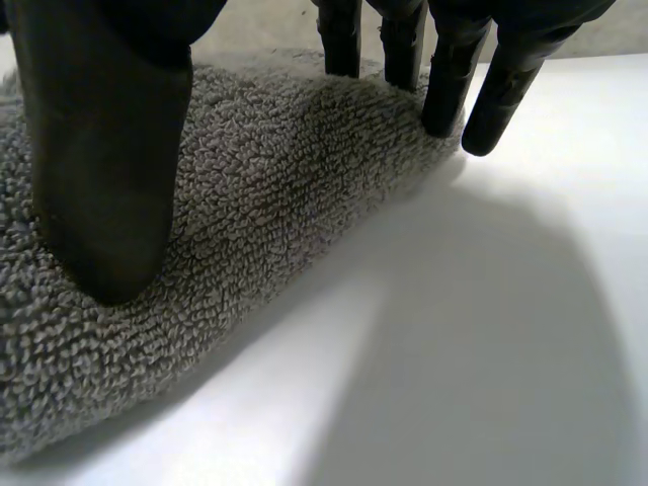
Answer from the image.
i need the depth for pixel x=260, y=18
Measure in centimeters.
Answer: Estimated at 73 cm.
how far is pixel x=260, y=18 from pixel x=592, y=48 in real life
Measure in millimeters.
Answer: Best guess: 535 mm.
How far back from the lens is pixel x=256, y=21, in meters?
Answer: Roughly 0.73 m.
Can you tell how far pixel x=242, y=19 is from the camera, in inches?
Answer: That's 29 in.
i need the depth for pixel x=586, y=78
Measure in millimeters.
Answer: Estimated at 461 mm.
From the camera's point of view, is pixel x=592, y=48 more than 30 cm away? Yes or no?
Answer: yes
